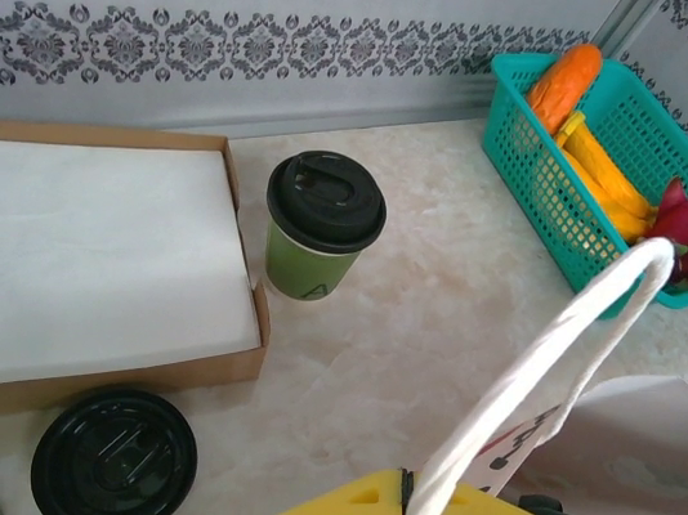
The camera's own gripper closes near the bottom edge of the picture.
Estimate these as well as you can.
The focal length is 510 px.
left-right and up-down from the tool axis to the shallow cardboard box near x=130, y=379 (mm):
left 180 / down 110
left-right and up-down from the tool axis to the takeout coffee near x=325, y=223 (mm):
left 56 / down 25
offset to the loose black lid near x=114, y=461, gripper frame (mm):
left 185 / down 152 / forward 174
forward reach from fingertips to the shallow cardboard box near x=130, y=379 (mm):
204
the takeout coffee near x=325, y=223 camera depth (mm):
347
